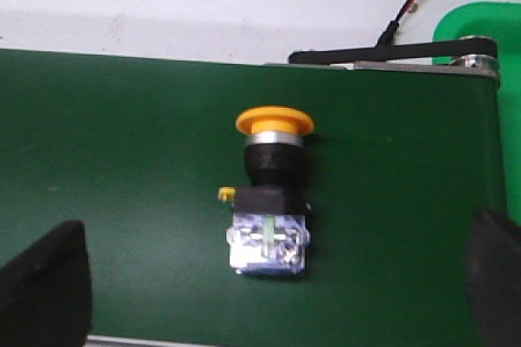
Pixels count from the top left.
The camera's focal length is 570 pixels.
<question>How far left/right must the TCP travel to sit in line with the green tray seen at (x=26, y=142)?
(a) left 133 mm
(b) right 133 mm</question>
<answer>a</answer>
<question>how far ahead of the gripper tips is the green tray seen at (x=26, y=142) along its axis
(a) 175 mm
(b) 43 mm
(c) 352 mm
(d) 87 mm</question>
<answer>a</answer>
